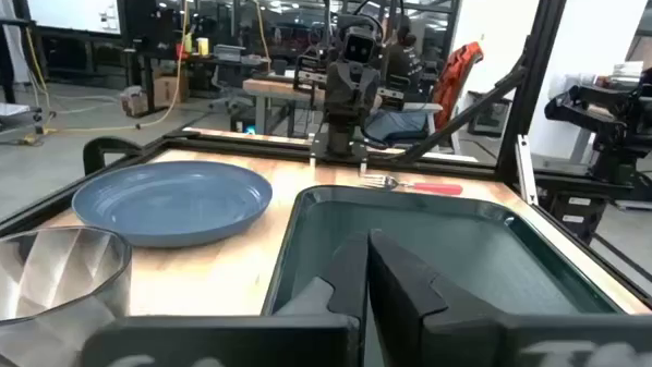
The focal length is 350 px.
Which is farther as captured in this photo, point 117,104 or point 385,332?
point 117,104

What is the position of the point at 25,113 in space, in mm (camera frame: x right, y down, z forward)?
(-3027, -703, 3585)

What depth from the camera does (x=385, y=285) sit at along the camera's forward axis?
0.080 meters

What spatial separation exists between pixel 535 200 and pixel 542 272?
0.884 ft

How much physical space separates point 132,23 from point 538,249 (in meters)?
4.733

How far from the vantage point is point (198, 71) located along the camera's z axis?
4953 mm

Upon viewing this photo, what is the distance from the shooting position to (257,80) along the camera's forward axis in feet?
6.962

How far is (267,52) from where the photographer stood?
4384 mm

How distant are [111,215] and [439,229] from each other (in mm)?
455

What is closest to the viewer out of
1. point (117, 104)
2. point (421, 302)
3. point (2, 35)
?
point (421, 302)

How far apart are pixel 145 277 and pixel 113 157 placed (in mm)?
390

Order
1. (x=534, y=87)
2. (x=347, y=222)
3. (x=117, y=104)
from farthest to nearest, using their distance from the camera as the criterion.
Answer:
(x=117, y=104) > (x=534, y=87) > (x=347, y=222)

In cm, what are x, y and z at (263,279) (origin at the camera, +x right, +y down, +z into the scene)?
(-6.7, 10.3, 38.1)

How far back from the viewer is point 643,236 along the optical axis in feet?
8.751

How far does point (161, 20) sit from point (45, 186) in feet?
8.020

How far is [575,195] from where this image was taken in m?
0.750

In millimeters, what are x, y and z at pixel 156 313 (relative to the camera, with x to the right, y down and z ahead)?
(-154, 118, 320)

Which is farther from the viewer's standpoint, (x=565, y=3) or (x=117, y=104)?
(x=117, y=104)

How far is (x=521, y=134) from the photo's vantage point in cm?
71.7

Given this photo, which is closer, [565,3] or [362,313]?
[362,313]

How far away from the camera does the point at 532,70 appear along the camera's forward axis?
0.670 m

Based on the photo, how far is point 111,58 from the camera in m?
4.801

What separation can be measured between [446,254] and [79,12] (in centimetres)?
503.1
